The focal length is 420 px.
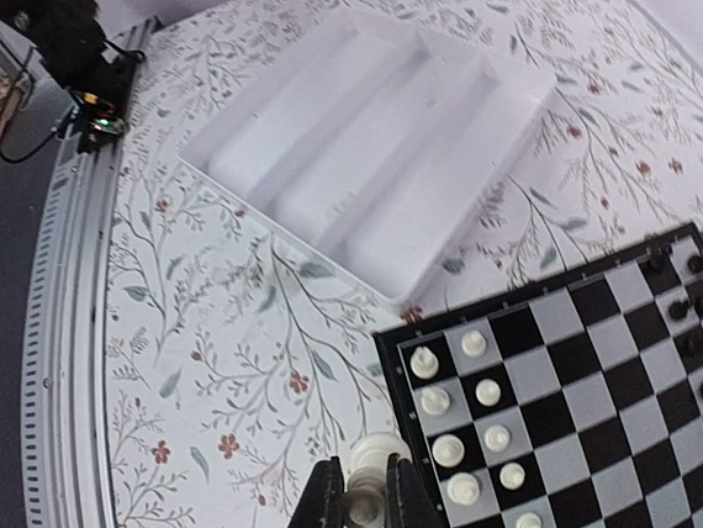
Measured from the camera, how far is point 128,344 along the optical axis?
1.104ft

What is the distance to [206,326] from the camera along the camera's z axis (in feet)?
1.08

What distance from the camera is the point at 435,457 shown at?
0.24 m

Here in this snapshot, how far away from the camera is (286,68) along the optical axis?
1.409ft

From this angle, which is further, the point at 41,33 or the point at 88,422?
the point at 41,33

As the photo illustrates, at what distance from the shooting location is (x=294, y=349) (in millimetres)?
308

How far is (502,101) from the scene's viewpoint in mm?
367

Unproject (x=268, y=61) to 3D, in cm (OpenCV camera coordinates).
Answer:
(-10.2, -24.5, 46.3)

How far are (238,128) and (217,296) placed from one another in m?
0.19

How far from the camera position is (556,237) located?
0.998 feet

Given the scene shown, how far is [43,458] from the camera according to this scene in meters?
0.30

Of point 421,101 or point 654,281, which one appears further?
point 421,101

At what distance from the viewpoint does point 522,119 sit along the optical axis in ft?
1.16

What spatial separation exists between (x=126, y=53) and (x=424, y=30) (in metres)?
0.45

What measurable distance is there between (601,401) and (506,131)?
0.800ft

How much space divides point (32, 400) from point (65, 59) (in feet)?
1.29

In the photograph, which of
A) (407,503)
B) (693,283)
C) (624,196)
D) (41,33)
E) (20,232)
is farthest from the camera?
(20,232)

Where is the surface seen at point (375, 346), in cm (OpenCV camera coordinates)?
(1.7, 5.9, 29.7)

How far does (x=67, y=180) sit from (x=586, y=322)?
585 millimetres

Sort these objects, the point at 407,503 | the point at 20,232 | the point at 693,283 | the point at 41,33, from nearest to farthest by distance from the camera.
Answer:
1. the point at 407,503
2. the point at 693,283
3. the point at 41,33
4. the point at 20,232

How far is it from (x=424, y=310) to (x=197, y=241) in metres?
0.21

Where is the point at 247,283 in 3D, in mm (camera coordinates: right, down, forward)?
(-86, 16, 339)
